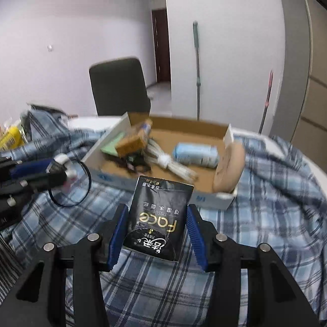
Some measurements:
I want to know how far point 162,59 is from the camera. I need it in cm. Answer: 332
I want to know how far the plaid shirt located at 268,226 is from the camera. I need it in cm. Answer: 18
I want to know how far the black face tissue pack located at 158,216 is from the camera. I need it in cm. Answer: 12
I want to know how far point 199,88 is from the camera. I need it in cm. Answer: 119
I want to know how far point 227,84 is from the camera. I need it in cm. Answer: 108
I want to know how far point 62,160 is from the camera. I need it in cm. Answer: 15
